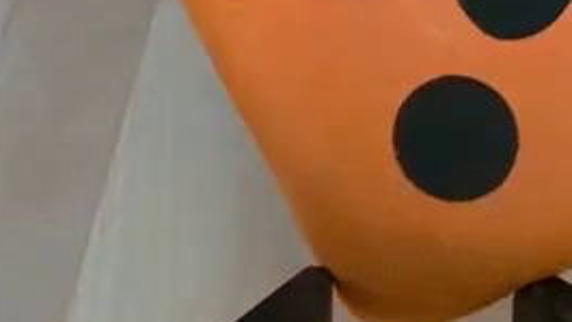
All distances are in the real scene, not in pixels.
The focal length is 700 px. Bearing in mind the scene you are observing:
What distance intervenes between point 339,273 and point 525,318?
28 mm

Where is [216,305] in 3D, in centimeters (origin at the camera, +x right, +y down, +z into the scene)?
(-2.1, 4.5, 22.0)

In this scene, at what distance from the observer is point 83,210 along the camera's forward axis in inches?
9.29

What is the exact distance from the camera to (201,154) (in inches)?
9.64

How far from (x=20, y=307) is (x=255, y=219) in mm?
77

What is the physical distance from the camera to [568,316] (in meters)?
0.08

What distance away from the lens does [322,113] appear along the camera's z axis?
0.301 ft

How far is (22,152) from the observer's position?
24.6 cm

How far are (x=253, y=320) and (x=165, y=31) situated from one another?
20.1 centimetres

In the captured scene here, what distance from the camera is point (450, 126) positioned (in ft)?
0.29

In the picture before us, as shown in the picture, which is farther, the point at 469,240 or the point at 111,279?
the point at 111,279

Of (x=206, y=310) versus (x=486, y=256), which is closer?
(x=486, y=256)

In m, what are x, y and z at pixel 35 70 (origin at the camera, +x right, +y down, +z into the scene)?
(-0.089, -0.032, 0.261)

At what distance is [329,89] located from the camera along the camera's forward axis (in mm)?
91

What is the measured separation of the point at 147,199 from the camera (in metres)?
0.24

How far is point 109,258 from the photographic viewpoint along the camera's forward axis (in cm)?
22.8

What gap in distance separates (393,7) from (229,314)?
5.92 inches

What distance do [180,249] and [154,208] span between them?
0.02 meters

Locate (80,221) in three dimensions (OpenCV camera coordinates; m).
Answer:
(-0.066, 0.020, 0.234)
